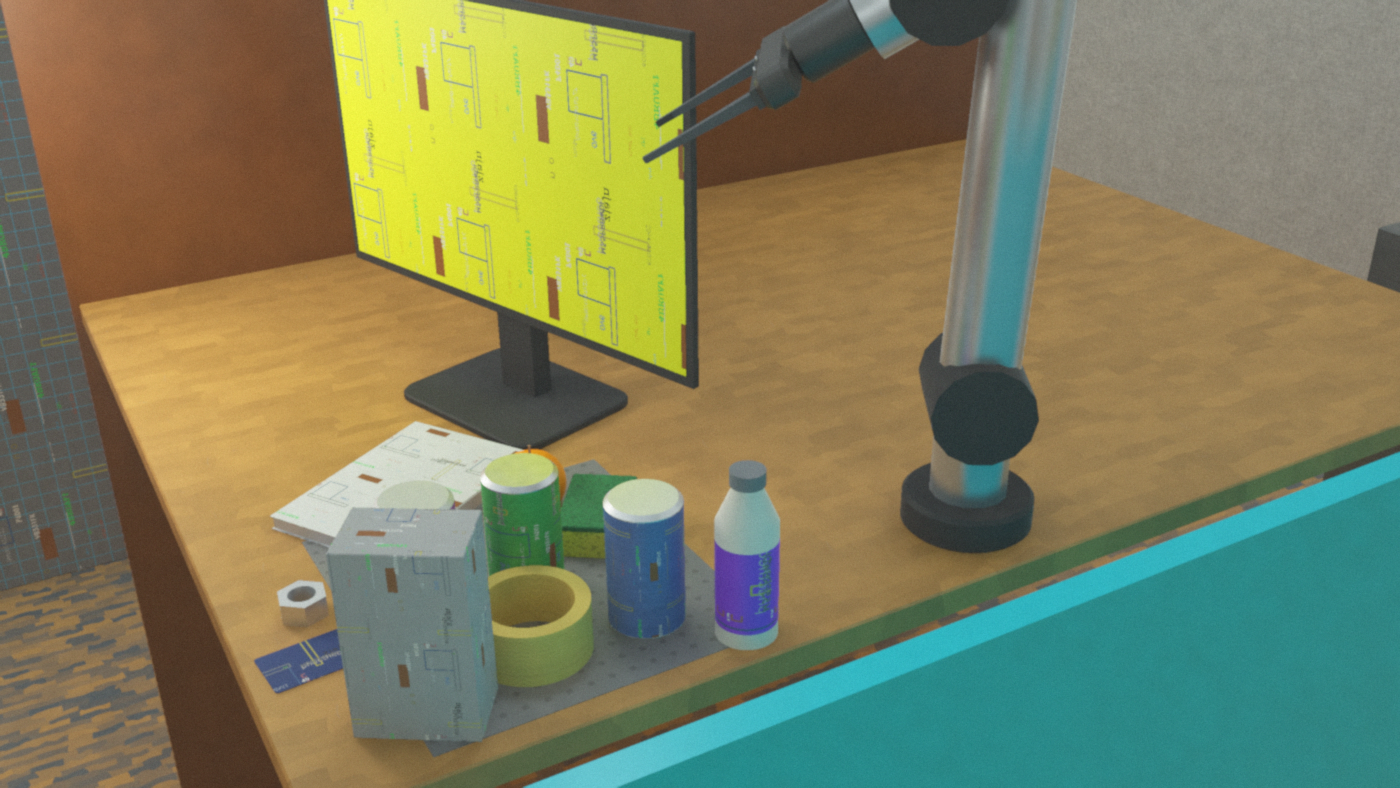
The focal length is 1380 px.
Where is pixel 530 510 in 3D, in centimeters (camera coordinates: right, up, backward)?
(-14.1, -9.7, -114.9)

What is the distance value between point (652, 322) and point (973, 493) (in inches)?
13.74

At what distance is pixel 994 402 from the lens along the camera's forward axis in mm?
1206

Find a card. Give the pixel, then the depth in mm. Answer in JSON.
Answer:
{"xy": [301, 662], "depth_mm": 1129}

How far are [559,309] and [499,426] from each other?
14.6cm

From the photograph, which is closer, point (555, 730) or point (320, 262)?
point (555, 730)

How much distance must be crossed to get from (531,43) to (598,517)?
0.46m

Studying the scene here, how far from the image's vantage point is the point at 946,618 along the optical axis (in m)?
2.71

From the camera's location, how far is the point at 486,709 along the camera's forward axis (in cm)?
105.5

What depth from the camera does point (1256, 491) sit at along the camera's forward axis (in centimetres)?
140.0

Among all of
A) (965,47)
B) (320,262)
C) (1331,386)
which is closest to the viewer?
(1331,386)

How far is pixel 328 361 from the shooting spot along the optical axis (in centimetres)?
165.7

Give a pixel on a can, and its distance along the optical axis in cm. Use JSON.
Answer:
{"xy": [645, 558], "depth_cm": 111.2}

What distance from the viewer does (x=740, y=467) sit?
1097mm

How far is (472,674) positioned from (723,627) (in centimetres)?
22.7

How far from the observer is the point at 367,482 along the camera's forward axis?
4.477 feet

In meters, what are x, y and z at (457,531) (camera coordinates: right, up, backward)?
(-0.176, -0.100, -0.997)

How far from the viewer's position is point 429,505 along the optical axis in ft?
3.66

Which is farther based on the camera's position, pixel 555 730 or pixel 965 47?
pixel 965 47
